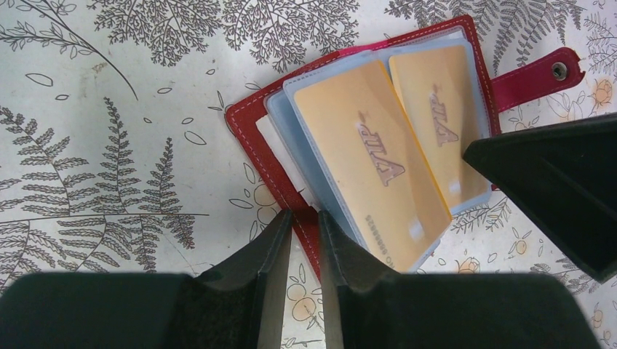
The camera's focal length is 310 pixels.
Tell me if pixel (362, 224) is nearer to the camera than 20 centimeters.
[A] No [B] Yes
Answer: [B] Yes
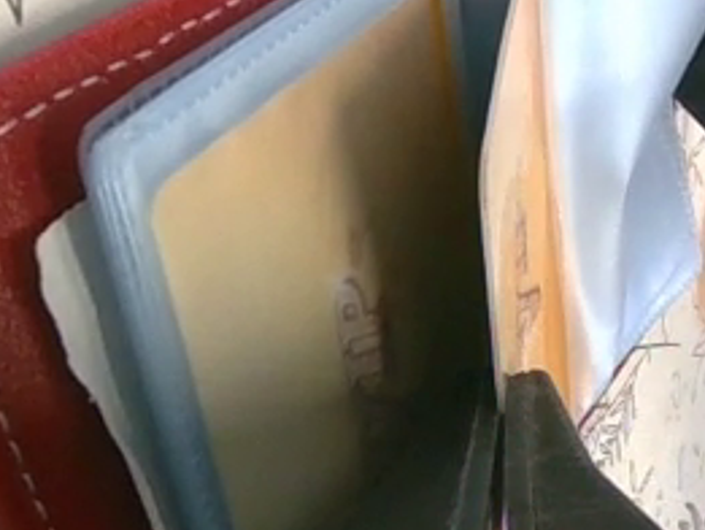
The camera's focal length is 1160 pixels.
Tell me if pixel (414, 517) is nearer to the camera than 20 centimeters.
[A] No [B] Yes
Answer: [B] Yes
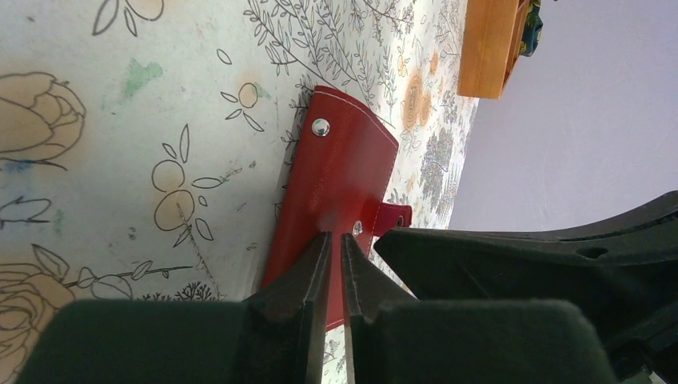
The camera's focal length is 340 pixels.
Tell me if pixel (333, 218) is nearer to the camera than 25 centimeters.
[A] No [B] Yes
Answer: [B] Yes
